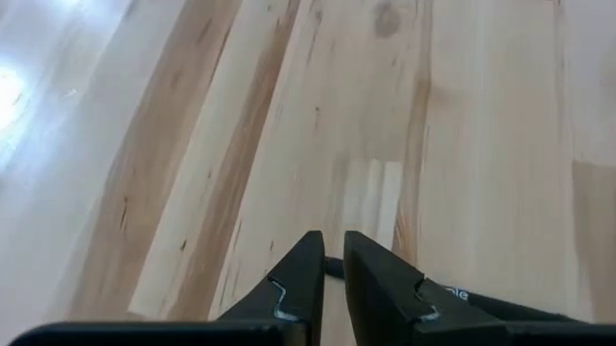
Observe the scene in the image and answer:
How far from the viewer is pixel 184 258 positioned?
20.9 centimetres

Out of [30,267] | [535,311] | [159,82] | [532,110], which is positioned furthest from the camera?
[159,82]

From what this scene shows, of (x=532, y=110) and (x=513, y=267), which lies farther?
(x=532, y=110)

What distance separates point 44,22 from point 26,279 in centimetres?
20.4

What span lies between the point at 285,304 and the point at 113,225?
0.19 meters

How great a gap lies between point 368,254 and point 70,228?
207 mm

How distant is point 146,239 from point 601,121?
289 millimetres

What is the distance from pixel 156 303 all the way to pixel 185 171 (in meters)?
0.08

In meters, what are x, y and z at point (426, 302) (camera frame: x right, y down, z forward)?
(0.021, 0.023, 0.064)

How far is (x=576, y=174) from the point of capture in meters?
0.22

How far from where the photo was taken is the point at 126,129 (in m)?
0.25

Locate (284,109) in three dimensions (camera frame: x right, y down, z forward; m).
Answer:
(-0.016, -0.042, 0.248)

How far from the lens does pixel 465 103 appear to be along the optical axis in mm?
243

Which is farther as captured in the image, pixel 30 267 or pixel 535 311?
pixel 30 267

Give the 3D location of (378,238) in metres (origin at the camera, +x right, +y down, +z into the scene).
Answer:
(0.040, 0.037, 0.209)

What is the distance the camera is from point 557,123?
0.765 feet

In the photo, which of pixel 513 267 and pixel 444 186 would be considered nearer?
pixel 513 267

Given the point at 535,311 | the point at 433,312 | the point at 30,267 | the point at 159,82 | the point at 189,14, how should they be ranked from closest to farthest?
the point at 433,312, the point at 535,311, the point at 30,267, the point at 159,82, the point at 189,14

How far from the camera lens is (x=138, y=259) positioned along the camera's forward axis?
21.0 cm

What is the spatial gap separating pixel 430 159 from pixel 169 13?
0.23 meters

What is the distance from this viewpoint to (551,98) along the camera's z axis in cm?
24.1

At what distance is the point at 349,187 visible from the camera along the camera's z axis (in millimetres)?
223

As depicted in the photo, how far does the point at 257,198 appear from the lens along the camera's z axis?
223 millimetres
